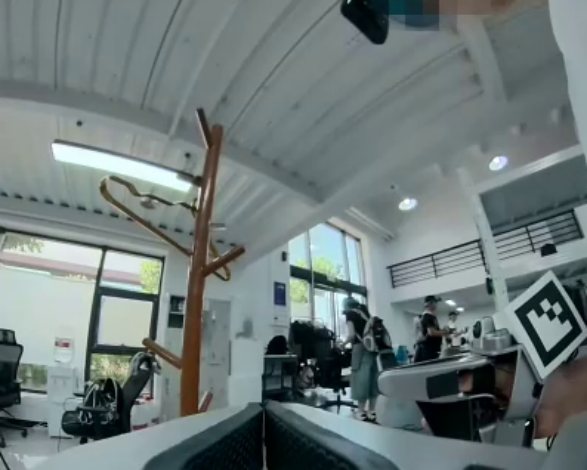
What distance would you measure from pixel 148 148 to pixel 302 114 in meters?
1.356

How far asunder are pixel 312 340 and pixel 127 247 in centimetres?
301.7

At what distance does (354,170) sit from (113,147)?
235.1cm

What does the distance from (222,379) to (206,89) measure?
280.8cm

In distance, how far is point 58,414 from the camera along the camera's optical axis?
3.077 feet

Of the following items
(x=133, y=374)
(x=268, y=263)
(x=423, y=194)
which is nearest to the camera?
(x=133, y=374)

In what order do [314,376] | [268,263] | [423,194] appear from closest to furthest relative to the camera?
[314,376] → [268,263] → [423,194]

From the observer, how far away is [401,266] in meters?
4.243

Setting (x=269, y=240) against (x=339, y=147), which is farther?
(x=269, y=240)

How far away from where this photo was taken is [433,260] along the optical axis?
3785mm

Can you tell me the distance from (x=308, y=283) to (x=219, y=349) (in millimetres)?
1968

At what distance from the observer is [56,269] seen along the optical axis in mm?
1854

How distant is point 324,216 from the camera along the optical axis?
2719 millimetres

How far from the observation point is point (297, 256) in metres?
3.841

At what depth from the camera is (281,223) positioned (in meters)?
2.889

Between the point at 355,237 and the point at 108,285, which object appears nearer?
the point at 108,285

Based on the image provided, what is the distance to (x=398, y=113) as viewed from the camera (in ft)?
5.997

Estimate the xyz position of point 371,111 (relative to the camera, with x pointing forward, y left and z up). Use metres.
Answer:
(1.847, -0.664, 1.043)

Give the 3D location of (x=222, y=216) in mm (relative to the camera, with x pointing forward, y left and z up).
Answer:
(2898, 924, 268)

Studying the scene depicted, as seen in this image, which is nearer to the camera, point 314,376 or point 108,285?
point 108,285

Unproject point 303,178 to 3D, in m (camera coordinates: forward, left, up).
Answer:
(2.513, -0.118, 0.622)

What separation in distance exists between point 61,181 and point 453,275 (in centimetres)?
565.0

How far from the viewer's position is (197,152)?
1.749 meters
